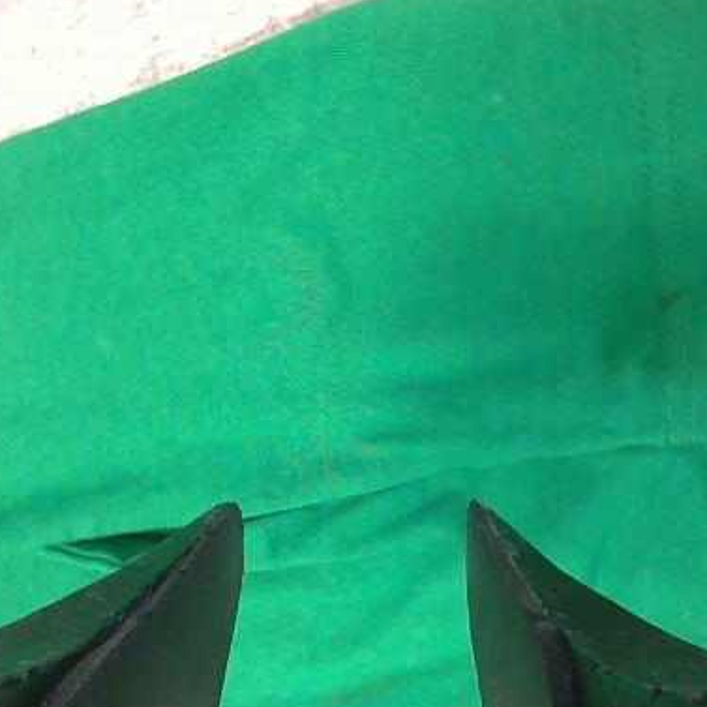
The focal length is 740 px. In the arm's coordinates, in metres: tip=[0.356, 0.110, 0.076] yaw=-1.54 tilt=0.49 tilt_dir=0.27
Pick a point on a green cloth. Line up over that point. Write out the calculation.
Green cloth: pixel (409, 261)
Going straight down, the gripper lands at: (388, 412)
Error right in the picture ≈ 0.005 m
Error up in the picture ≈ 0.042 m
Picture right, in the arm's axes = (cos(yaw), sin(yaw)) = (cos(-1.54), sin(-1.54)) = (0.031, -1.000)
Picture up, in the arm's axes = (-sin(yaw), cos(yaw)) = (1.000, 0.031)
Move = error right × picture right + error up × picture up = 0.005 × (0.031, -1.000) + 0.042 × (1.000, 0.031) = (0.042, -0.004) m
New position = tip + move = (0.356, 0.110) + (0.042, -0.004) = (0.398, 0.106) m
Length of the move = √(0.042² + (-0.004)²) = 0.042 m
Lined up before the move (within 0.02 m)? 0.042 ≥ 0.02, so no
